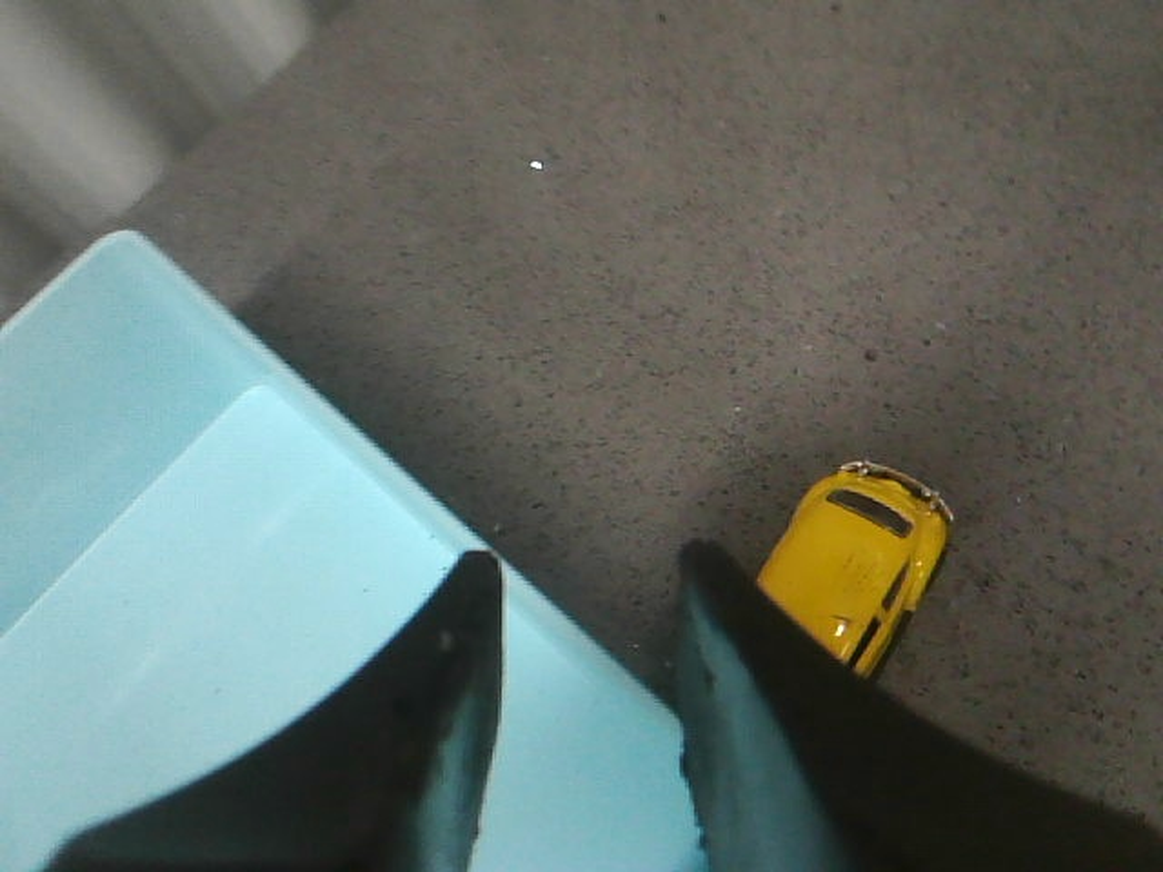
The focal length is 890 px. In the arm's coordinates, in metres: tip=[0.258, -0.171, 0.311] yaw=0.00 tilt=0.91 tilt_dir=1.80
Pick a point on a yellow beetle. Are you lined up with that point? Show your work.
Yellow beetle: pixel (849, 567)
Spot straight below the gripper: (731, 809)
Error right in the image ≈ 0.043 m
Error up in the image ≈ 0.061 m
Image right, in the arm's axes = (cos(yaw), sin(yaw)) = (cos(0.00), sin(0.00)) = (1.000, 0.000)
Image up, in the arm's axes = (-sin(yaw), cos(yaw)) = (0.000, 1.000)
Move = error right · image right + error up · image up = 0.043 · (1.000, 0.000) + 0.061 · (0.000, 1.000) = (0.043, 0.061) m
New position = tip + move = (0.258, -0.171) + (0.043, 0.061) = (0.301, -0.110) m
Length of the move = √(0.043² + 0.061²) = 0.075 m
Lined up (within 0.02 m)? 0.075 ≥ 0.02, so no
